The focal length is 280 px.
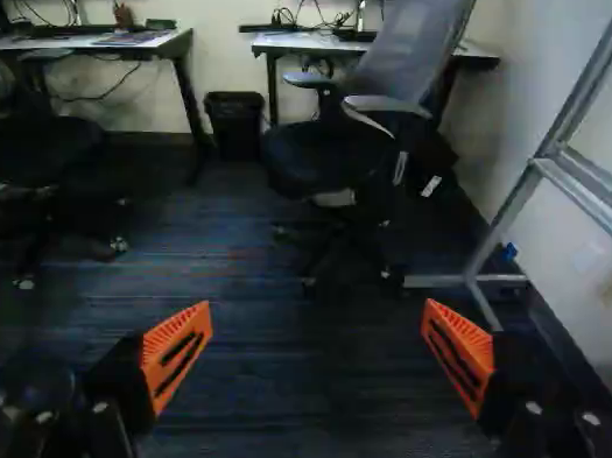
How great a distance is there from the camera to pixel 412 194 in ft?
5.923

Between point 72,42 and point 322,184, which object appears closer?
point 322,184

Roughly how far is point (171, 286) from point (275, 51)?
1.179 meters

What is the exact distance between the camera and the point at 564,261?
101.4 cm

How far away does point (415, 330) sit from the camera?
1083 mm

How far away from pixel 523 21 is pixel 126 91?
7.780ft

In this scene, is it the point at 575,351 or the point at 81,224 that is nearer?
the point at 575,351

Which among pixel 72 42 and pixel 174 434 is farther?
pixel 72 42

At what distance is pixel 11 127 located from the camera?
114.5 cm

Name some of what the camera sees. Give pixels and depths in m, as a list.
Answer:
- office chair (419, 47): 0.868 m

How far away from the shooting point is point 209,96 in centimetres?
190.8

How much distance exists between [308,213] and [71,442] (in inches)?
60.23

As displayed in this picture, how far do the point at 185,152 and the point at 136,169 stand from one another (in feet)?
1.185

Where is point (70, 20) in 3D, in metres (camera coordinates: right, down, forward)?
(-1.396, -1.237, 1.698)

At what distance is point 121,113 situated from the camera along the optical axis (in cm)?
211.5

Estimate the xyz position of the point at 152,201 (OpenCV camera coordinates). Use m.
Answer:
(-0.908, -0.164, 1.672)

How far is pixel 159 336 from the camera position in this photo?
0.447 feet

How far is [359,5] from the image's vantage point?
1.627 m
